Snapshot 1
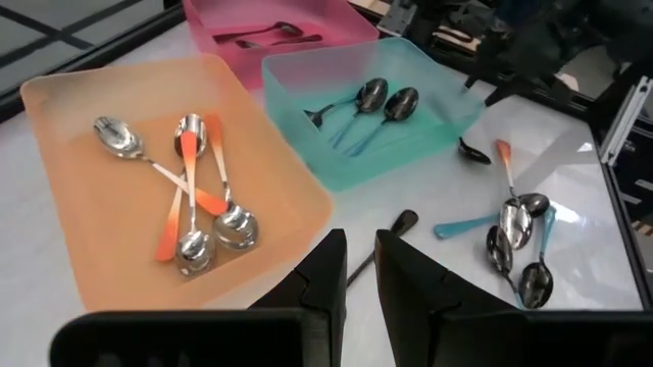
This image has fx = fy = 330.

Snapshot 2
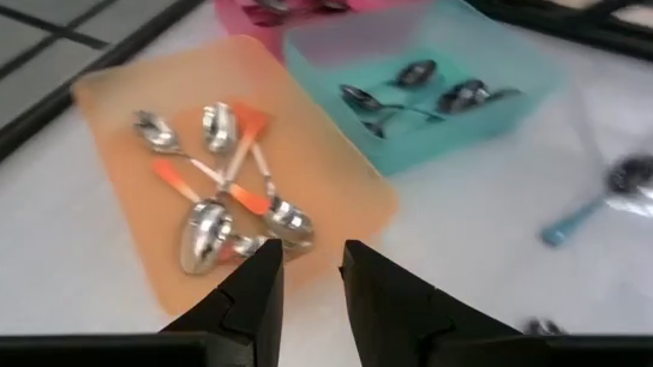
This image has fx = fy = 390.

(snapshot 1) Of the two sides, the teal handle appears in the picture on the right.
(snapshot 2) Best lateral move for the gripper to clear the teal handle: left.
